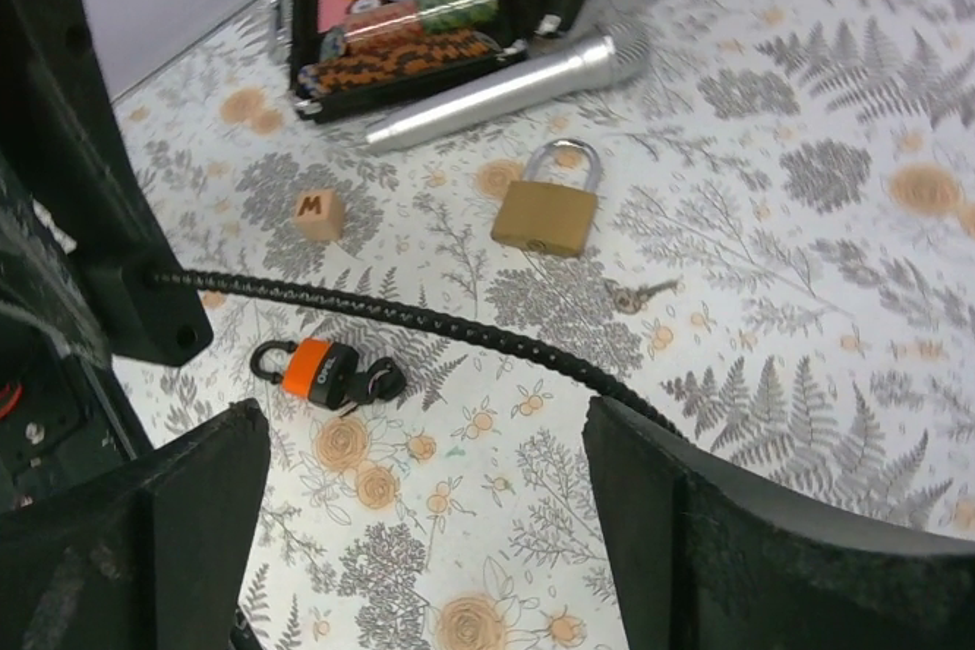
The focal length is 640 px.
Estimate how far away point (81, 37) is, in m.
0.173
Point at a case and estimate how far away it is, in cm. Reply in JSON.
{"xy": [533, 9], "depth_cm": 51.3}
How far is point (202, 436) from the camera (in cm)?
11.1
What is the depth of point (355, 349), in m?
0.448
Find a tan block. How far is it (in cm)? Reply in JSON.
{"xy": [316, 210], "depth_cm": 49.2}
